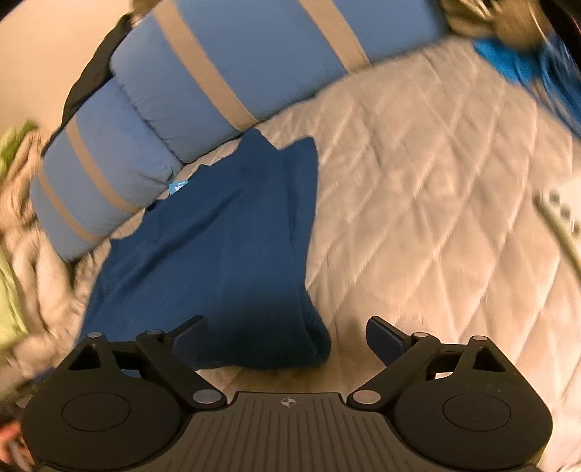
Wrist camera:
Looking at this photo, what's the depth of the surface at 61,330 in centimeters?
Around 55.4 cm.
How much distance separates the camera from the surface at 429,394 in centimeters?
Close to 5.3 cm.
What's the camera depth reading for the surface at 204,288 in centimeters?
It's about 27.9 cm away.
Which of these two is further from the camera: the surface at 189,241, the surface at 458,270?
The surface at 189,241, by depth.
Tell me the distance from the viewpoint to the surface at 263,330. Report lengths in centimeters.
21.2 cm.
